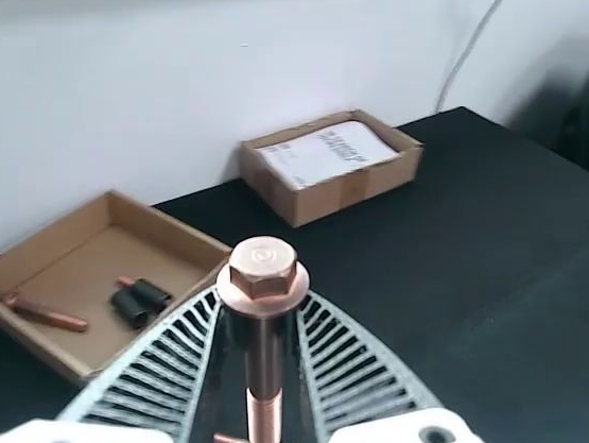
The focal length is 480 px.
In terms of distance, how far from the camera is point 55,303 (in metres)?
0.398

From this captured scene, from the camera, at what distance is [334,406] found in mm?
87

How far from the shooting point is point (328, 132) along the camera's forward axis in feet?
2.003

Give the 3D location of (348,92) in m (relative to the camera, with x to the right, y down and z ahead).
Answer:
(0.071, -0.169, 0.628)

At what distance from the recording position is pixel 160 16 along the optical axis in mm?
423

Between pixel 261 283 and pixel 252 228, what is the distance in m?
0.400

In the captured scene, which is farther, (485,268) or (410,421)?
(485,268)

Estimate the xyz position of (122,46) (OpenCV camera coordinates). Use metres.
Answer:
(-0.150, -0.152, 0.418)

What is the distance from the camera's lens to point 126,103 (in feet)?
1.482

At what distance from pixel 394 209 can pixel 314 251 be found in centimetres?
13.1

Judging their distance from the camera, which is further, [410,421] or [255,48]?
[255,48]

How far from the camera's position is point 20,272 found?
0.409 metres

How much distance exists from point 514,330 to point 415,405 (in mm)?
419

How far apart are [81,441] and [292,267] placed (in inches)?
2.25

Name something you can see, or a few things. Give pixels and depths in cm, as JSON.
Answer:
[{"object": "bolt", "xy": [267, 335], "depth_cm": 11.9}]

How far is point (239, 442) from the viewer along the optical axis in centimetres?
33.7

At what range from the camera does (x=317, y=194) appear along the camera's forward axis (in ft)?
1.718

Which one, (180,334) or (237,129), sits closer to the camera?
(180,334)
